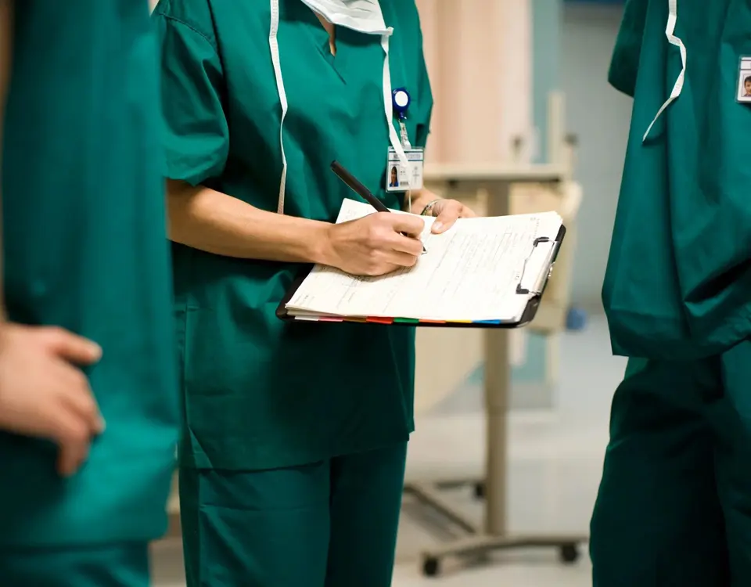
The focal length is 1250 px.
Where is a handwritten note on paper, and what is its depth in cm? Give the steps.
Position in the image: (437, 275)
Opposite edges: (287, 305), (557, 232)
Apparent size = √((557 − 287)² + (305 − 232)²) = 280 px
Physical size ≈ 29.4 cm
Depth = focal length × physical size ÷ apparent size = 1250 × 29.4 ÷ 280 = 131.2 cm
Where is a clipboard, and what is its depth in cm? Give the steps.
Position in the image: (522, 288)
Opposite edges: (276, 316), (548, 279)
Apparent size = √((548 − 276)² + (316 − 279)²) = 275 px
Physical size ≈ 27.6 cm
Depth = focal length × physical size ÷ apparent size = 1250 × 27.6 ÷ 275 = 125.5 cm
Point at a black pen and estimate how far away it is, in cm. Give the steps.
Position in the image: (360, 189)
Opposite edges: (331, 162), (426, 251)
Apparent size = √((426 − 331)² + (251 − 162)²) = 130 px
Physical size ≈ 14.0 cm
Depth = focal length × physical size ÷ apparent size = 1250 × 14.0 ÷ 130 = 134.6 cm
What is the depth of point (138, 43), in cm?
95.5
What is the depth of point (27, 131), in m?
0.908
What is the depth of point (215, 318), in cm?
137.7
